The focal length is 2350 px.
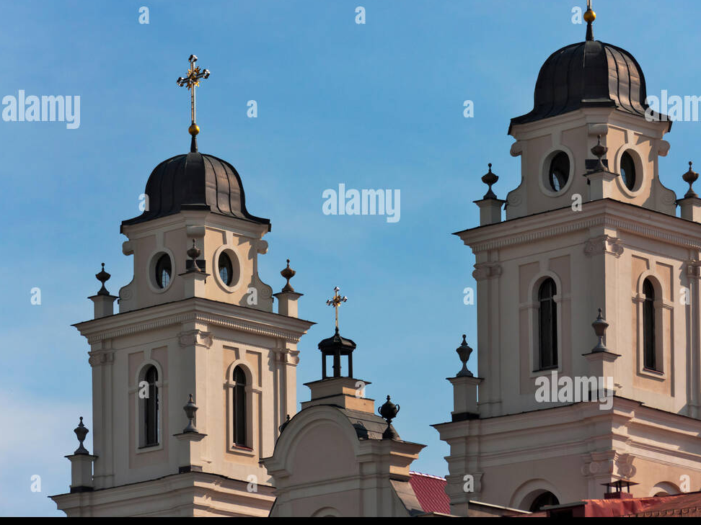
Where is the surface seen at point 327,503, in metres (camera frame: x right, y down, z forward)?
(-0.57, 5.85, 56.88)

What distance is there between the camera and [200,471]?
69781 millimetres

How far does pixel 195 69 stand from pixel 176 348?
9704 mm

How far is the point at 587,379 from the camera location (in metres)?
58.9

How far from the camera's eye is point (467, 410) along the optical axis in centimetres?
6113

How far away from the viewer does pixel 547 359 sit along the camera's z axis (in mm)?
60508

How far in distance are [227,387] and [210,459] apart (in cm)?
249

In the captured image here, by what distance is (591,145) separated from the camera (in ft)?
201

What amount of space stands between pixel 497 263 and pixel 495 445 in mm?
4947

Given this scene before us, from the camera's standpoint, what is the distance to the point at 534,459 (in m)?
59.5

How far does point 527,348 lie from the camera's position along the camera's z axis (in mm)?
60758

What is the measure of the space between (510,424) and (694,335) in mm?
5628

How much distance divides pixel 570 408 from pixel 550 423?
2.26ft

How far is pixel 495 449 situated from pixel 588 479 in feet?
10.7

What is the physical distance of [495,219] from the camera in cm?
6244

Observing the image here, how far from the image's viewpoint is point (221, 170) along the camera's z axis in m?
74.2

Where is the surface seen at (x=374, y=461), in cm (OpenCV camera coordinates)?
(57, 474, 5571)

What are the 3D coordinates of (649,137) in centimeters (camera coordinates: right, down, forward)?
(796, -332, 6243)
